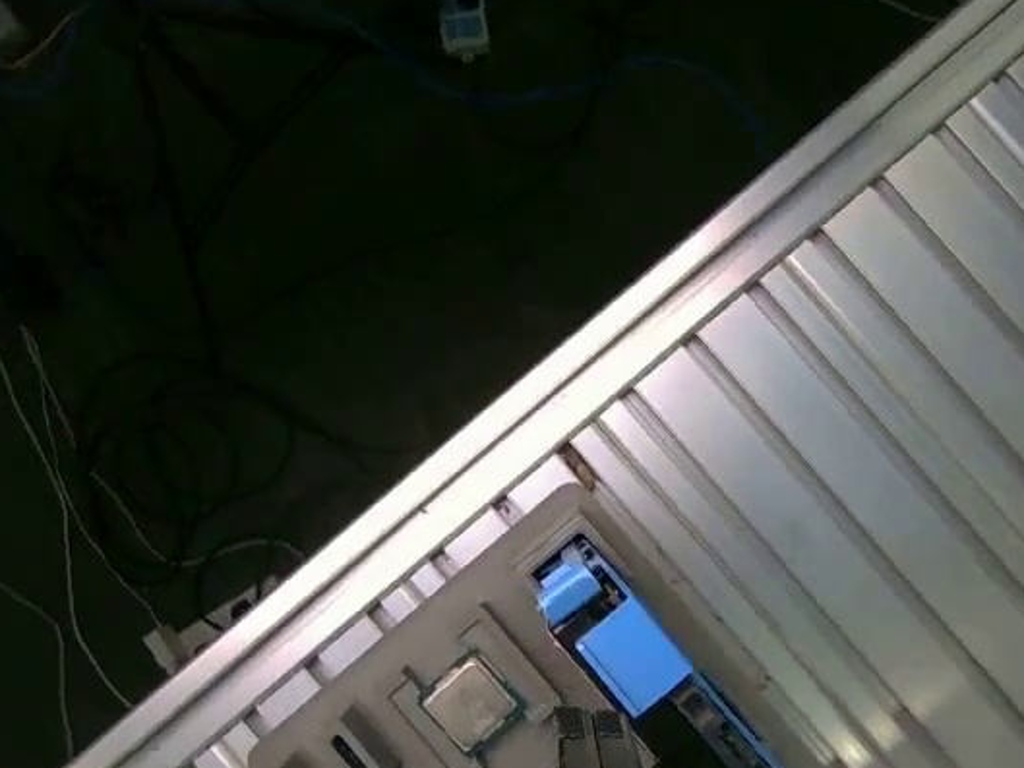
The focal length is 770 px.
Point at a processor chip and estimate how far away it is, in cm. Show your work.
Pixel: (467, 703)
Opposite edges: (444, 675), (496, 732)
Span in the image = sqrt((496 - 444)**2 + (732 - 675)**2) = 77 px
Actual span ~ 3.5 cm
Distance from the camera = focal length * actual span / span in the image = 770 * 3.5 / 77 = 35.0 cm
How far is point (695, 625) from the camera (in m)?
0.366
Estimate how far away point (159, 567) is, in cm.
122.0
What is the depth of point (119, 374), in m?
1.228
